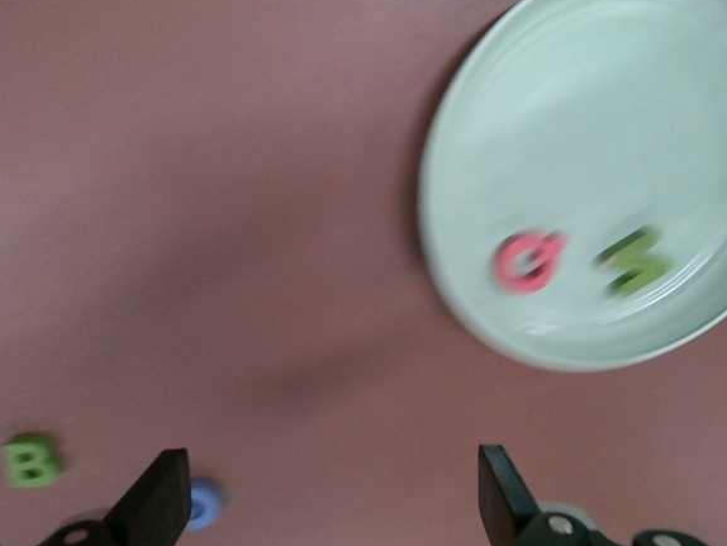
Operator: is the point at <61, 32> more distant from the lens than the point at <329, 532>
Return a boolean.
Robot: false
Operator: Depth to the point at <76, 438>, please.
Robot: 28.4 centimeters
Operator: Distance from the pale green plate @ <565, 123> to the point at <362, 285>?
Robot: 13.1 centimeters
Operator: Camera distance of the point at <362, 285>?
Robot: 26.4 centimeters
